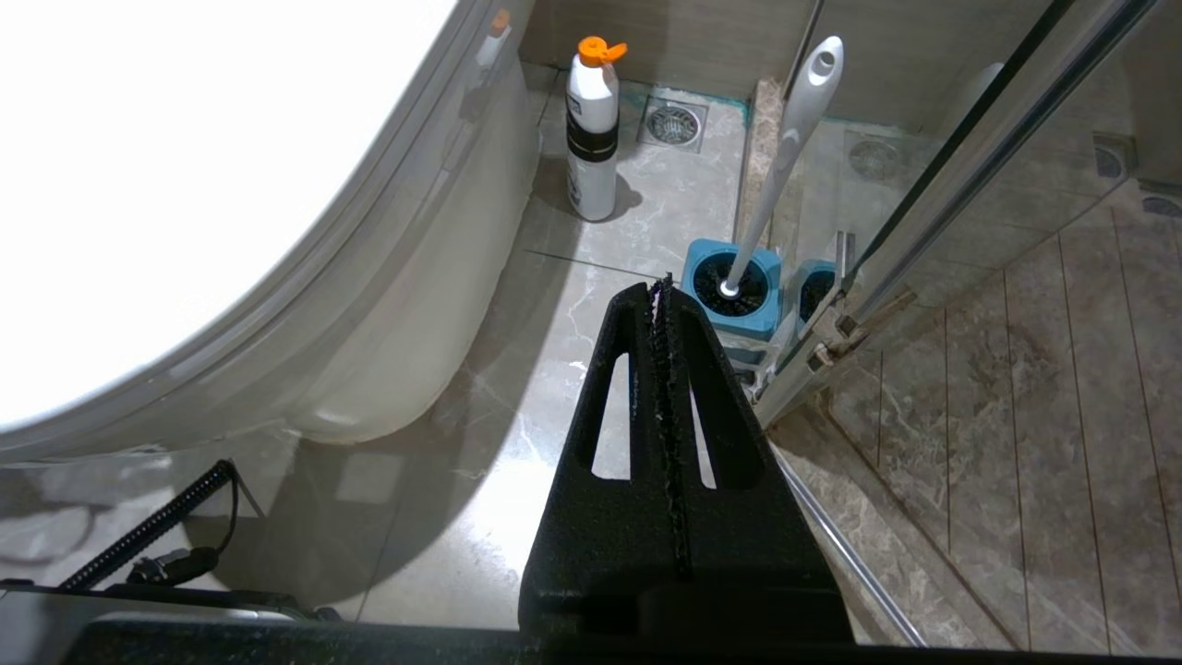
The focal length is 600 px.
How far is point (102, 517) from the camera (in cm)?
67.4
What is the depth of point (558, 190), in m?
0.816
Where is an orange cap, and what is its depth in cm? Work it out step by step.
Location: (594, 52)
Opposite edges: (579, 51), (626, 51)
Apparent size = 626 - 579 = 47 px
Actual size ≈ 4.9 cm
Distance from the camera = focal length · actual size / apparent size = 600 · 4.9 / 47 = 62.6 cm
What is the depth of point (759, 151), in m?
0.802
